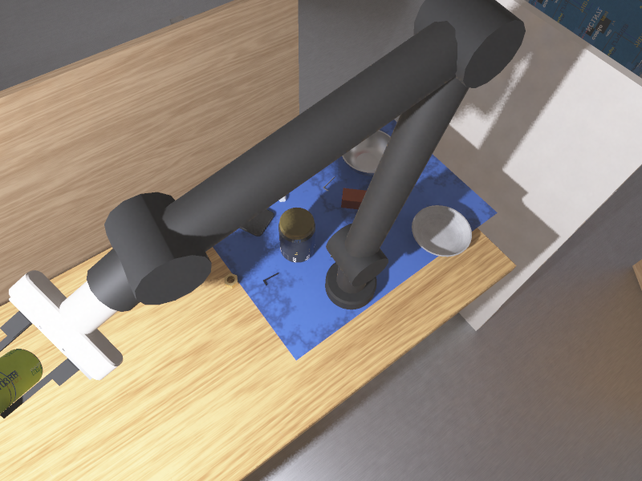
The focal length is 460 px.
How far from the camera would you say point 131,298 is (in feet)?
1.539

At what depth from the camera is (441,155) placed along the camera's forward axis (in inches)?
57.06

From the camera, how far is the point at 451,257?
3.284 ft

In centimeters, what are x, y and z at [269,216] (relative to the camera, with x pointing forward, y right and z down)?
(102.8, -11.5, -5.4)

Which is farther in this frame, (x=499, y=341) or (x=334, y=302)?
(x=499, y=341)

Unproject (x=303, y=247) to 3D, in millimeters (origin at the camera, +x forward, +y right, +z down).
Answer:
(923, -34, 14)

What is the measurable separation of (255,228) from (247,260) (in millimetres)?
78

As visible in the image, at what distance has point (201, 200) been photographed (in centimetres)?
45.1

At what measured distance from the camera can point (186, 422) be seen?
817 millimetres

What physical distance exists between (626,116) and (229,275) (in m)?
0.851

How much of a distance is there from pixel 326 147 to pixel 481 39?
0.600 ft

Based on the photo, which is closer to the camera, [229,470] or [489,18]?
[489,18]

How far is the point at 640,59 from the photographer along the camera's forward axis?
5.873ft

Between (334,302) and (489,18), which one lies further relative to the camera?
(334,302)

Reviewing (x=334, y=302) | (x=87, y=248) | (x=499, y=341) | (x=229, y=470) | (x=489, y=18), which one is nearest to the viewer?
(x=489, y=18)

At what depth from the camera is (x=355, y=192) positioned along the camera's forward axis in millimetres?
1040

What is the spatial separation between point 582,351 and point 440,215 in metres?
1.182

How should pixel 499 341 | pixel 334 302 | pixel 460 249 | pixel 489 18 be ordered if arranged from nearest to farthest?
pixel 489 18
pixel 334 302
pixel 460 249
pixel 499 341

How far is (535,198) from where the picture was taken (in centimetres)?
121.9

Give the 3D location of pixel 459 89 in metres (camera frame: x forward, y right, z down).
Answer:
(0.523, 0.156, -0.171)

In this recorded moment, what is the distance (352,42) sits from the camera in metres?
2.685

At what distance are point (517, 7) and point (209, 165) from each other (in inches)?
36.64

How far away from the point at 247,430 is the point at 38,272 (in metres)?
0.471
